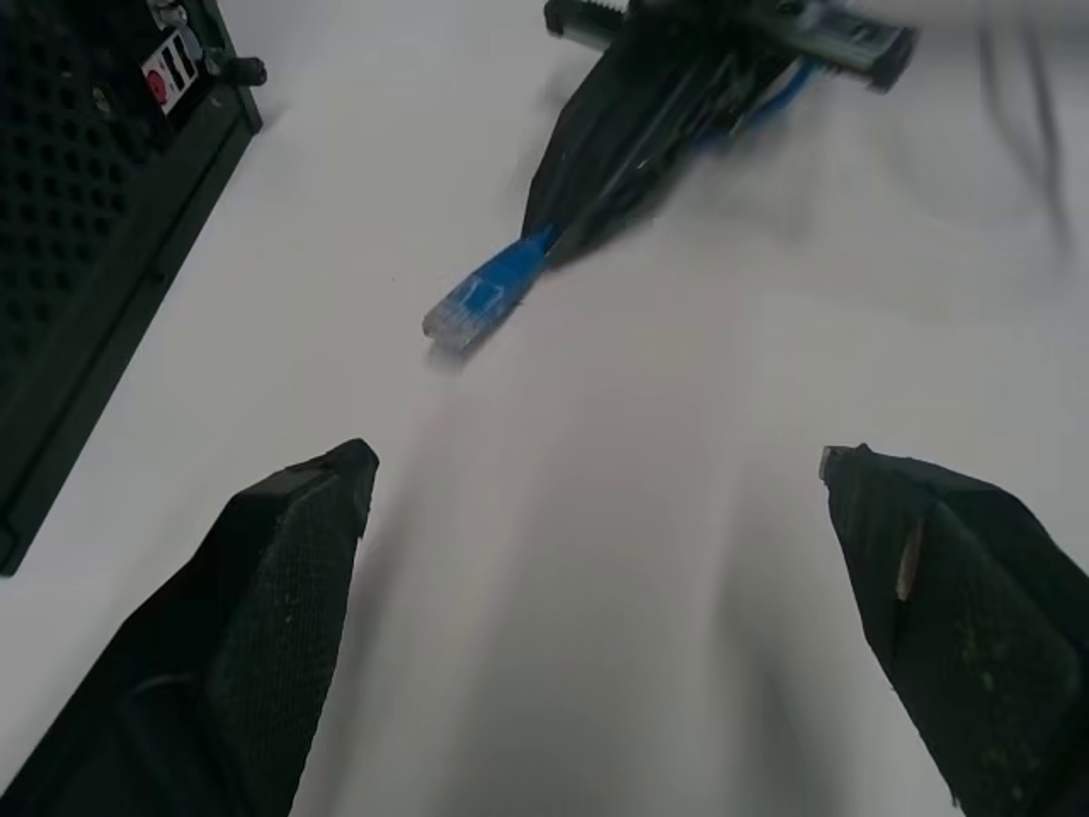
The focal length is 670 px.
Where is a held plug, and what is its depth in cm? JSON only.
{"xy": [482, 297], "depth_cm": 17.5}
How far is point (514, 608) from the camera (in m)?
0.14
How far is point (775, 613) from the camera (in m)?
0.13
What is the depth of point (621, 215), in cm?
20.4
